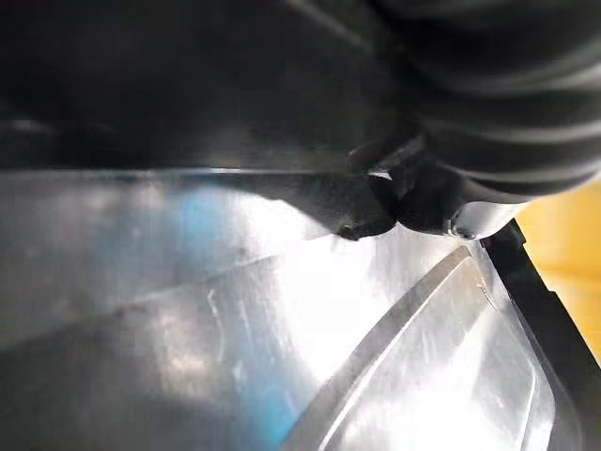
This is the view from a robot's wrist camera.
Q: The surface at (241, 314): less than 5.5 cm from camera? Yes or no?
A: No
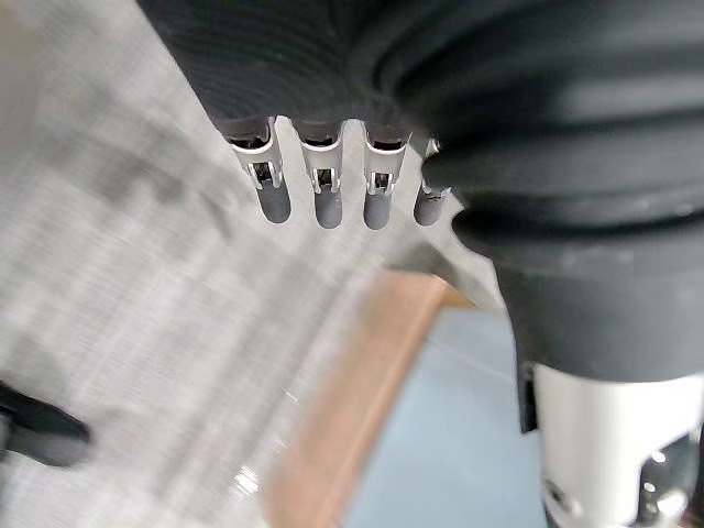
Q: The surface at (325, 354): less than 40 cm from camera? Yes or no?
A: No
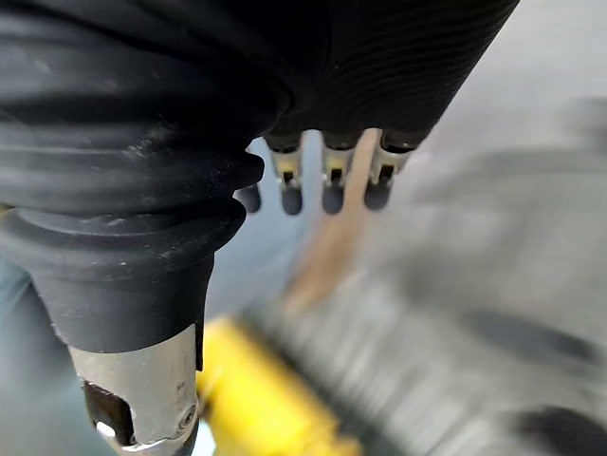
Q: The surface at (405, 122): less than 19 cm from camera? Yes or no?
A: Yes
